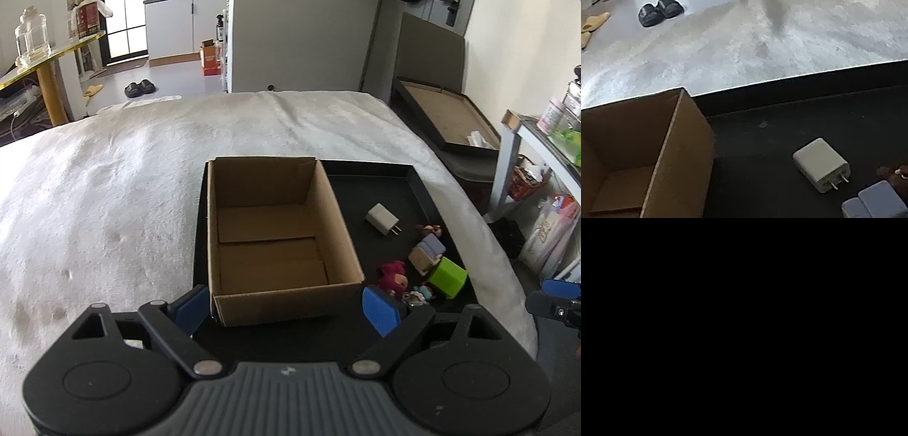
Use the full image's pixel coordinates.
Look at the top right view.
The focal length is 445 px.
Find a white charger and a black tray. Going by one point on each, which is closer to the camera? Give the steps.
White charger: pixel (822, 165), depth ≈ 40.4 cm
Black tray: pixel (819, 116), depth ≈ 48.2 cm
Depths: 40.4 < 48.2
Closer to the camera: white charger
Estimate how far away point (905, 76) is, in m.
0.46
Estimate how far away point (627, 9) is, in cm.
257.8
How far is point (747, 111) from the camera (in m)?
0.53
